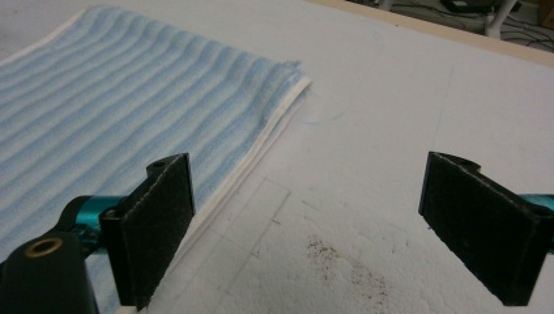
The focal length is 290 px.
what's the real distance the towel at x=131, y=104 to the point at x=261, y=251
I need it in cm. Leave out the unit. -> 16.4
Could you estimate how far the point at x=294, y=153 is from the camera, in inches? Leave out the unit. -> 8.2
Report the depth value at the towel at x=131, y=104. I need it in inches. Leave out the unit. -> 9.2
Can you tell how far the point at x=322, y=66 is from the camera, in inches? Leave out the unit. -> 10.9
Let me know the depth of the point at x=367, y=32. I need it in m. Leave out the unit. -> 0.319
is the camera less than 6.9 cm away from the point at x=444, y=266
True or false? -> false
